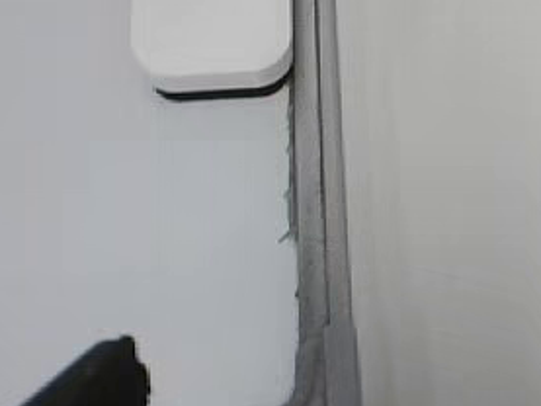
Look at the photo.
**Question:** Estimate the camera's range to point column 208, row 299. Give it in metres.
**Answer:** It's roughly 0.337 m from the lens.

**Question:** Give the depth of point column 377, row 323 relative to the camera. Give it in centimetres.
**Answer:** That's 33.5 cm.

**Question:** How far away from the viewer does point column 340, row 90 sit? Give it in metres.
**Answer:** It's 0.385 m away.

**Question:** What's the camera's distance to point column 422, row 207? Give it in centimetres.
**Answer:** It's roughly 35.5 cm from the lens.

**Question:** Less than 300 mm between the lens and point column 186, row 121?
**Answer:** Nope.

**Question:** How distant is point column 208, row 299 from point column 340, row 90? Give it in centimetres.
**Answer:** Close to 10.4 cm.

